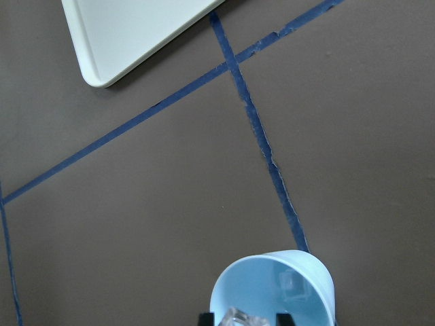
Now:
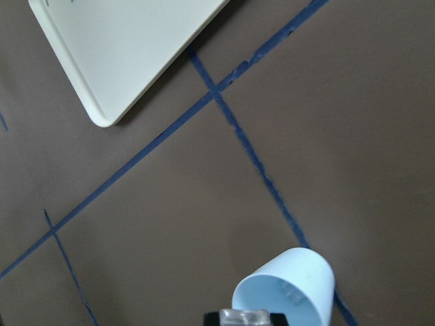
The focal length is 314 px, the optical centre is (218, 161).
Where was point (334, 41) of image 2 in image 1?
[377, 21]
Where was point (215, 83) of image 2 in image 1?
[235, 53]
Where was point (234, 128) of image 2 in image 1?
[245, 103]
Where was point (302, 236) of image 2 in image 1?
[302, 238]
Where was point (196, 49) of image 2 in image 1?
[221, 15]
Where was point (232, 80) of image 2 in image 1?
[255, 52]
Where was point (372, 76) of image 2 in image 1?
[416, 61]
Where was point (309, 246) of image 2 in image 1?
[308, 250]
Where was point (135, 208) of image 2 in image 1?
[107, 185]
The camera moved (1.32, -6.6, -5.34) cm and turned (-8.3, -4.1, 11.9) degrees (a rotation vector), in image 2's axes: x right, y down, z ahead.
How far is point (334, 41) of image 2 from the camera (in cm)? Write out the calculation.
In image 1: (377, 21)
Lens distortion: small
With the camera's turn undone = (377, 21) rotated by (8.3, 4.1, -11.9) degrees = (380, -82)
Disparity in y = -82 - 41 = -123 px
Pixels from centre = -82 - 161 = -243 px
Depth = (focal length · move down - pixels from centre · move ahead) / disparity = (314 · (-6.6) - (-243) · (-5.34)) / (-123) = (-2072.4 - 1297.62) / (-123) = -3370.02 / (-123) = 27.4 cm
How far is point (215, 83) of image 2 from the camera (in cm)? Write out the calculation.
In image 1: (235, 53)
Lens distortion: small
With the camera's turn undone = (235, 53) rotated by (8.3, 4.1, -11.9) degrees = (230, -5)
Disparity in y = -5 - 83 = -88 px
Pixels from centre = -5 - 161 = -166 px
Depth = (focal length · move down - pixels from centre · move ahead) / disparity = (314 · (-6.6) - (-166) · (-5.34)) / (-88) = (-2072.4 - 886.44) / (-88) = -2958.84 / (-88) = 33.6 cm
